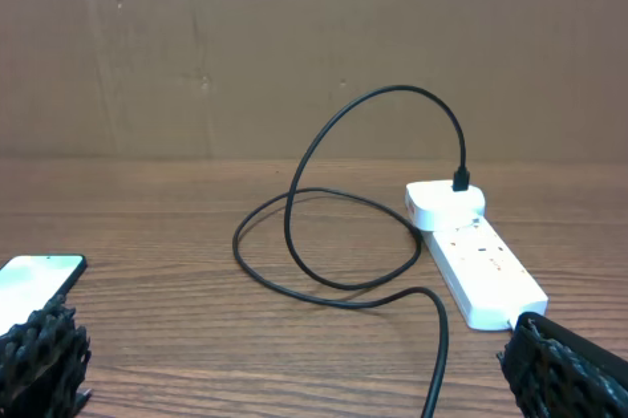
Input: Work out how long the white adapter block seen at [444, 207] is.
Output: 0.070 m
